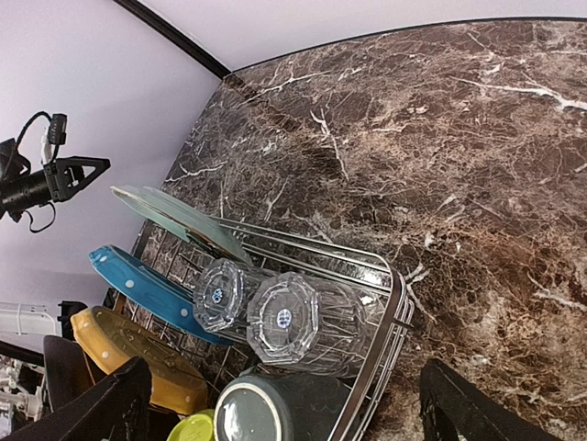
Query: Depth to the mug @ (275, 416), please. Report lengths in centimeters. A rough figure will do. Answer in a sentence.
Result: The estimated depth of the mug @ (275, 416) from the camera is 18 cm.
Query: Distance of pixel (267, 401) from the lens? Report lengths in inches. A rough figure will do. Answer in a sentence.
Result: From the viewpoint of this photo, pixel (267, 401) is 7 in away.
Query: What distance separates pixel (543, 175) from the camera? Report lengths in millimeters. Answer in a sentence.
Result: Pixel (543, 175) has a depth from the camera of 215 mm.
